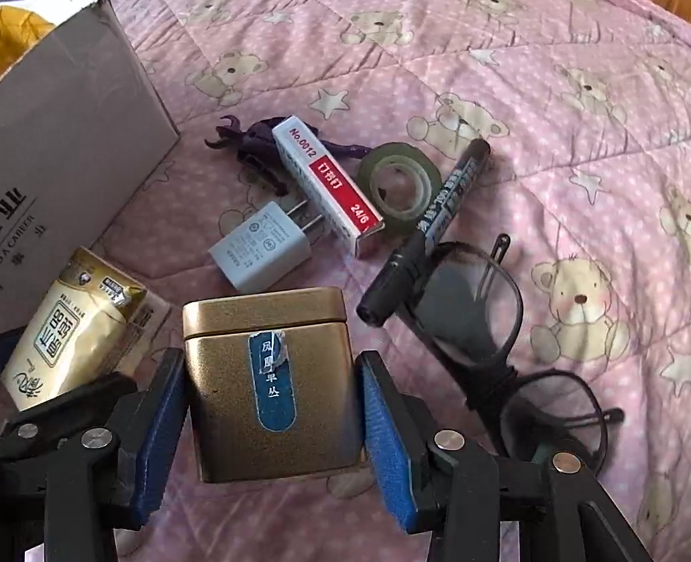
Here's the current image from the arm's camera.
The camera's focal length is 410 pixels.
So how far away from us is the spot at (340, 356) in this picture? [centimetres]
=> 11.1 cm
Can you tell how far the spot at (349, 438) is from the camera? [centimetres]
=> 10.7 cm
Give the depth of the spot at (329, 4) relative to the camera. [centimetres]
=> 31.2 cm
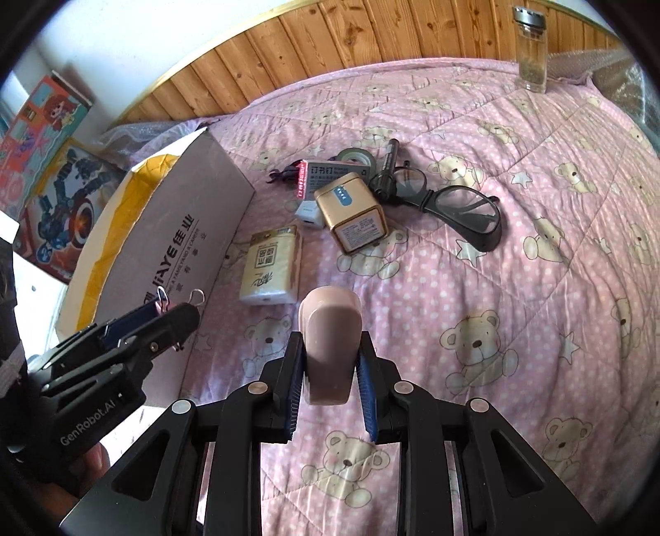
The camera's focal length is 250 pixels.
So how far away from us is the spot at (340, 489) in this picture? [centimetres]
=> 14.0 cm
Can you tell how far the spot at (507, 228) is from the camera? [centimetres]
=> 18.7 cm
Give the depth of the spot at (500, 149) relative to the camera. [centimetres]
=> 23.0 cm
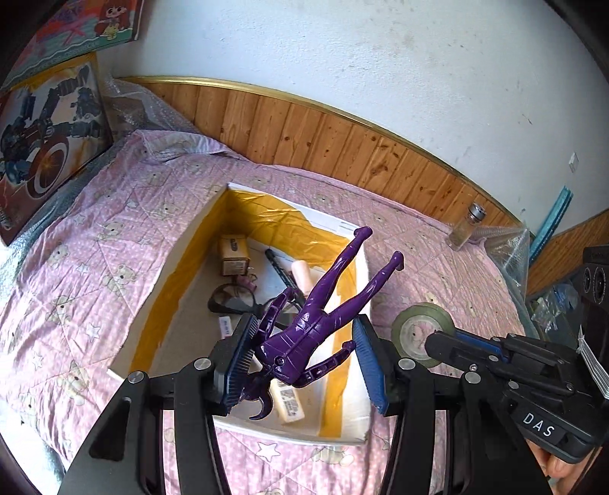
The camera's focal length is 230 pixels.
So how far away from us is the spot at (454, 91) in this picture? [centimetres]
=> 45.5 cm
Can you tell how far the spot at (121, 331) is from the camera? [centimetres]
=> 23.9 cm
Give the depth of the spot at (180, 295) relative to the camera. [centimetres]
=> 27.8 cm
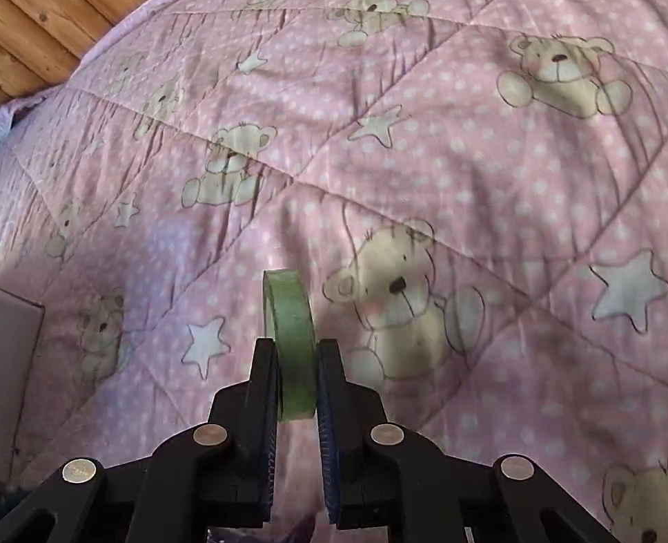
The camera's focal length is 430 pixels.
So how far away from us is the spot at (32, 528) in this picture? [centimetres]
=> 4.8 cm
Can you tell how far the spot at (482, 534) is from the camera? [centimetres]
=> 6.7 cm
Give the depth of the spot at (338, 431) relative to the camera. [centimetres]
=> 8.3 cm
